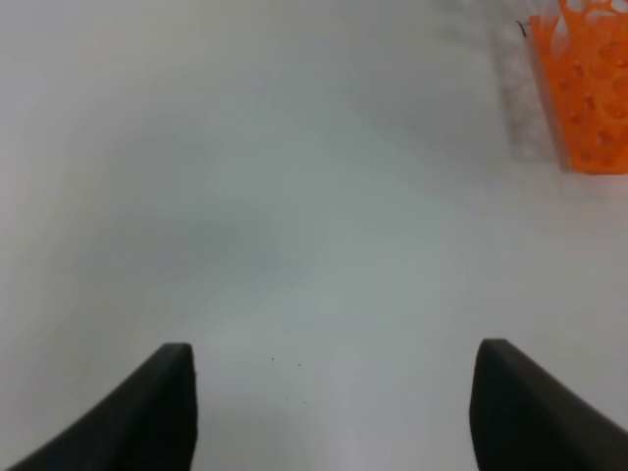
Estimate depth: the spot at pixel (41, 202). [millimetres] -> 420 millimetres.
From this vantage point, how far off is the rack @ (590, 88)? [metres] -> 0.426 metres.
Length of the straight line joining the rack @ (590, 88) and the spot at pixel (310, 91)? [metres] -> 0.207 metres.
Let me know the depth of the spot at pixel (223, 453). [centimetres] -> 33.9 centimetres.
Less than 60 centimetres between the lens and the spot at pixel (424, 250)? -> Yes.
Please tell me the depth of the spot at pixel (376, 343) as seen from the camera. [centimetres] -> 37.6 centimetres.
